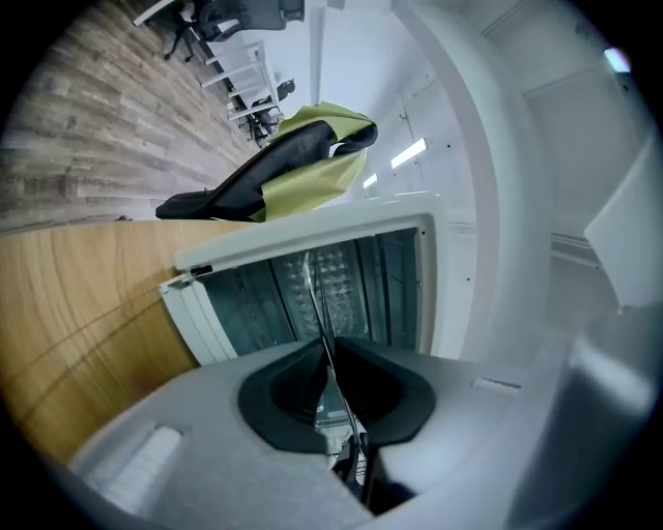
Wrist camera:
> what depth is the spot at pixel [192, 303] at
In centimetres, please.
That's 11.7 centimetres.
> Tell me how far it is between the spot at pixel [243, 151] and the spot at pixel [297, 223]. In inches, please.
My estimate is 121.3 inches.
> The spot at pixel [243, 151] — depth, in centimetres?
I'd say 210.8 centimetres.
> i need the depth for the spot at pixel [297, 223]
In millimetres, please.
Depth: 110 millimetres.
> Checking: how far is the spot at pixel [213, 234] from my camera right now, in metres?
The spot at pixel [213, 234] sits about 0.213 metres away.
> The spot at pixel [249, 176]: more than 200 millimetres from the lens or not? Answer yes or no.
Yes.
